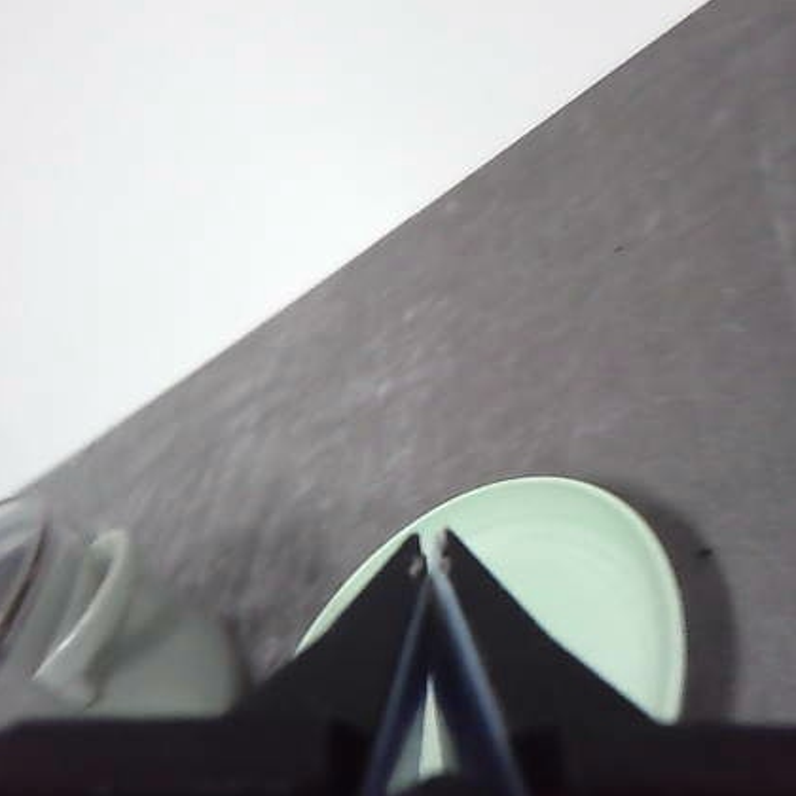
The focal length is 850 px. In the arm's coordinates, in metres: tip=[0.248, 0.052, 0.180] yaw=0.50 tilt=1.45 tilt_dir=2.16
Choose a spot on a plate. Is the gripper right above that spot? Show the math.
Plate: at (607, 584)
Going straight down, the gripper lands: below the image
Error right in the image ≈ -0.024 m
Error up in the image ≈ 0.146 m
Image right, in the arm's axes = (cos(yaw), sin(yaw)) = (cos(0.50), sin(0.50)) = (0.878, 0.479)
Image up, in the arm's axes = (-sin(yaw), cos(yaw)) = (-0.479, 0.878)
Move = error right × image right + error up × image up = -0.024 × (0.878, 0.479) + 0.146 × (-0.479, 0.878) = (-0.091, 0.117) m
New position = tip + move = (0.248, 0.052) + (-0.091, 0.117) = (0.157, 0.169) m
Length of the move = √((-0.091)² + 0.117²) = 0.148 m
Lined up (within 0.02 m)? 0.148 ≥ 0.02, so no
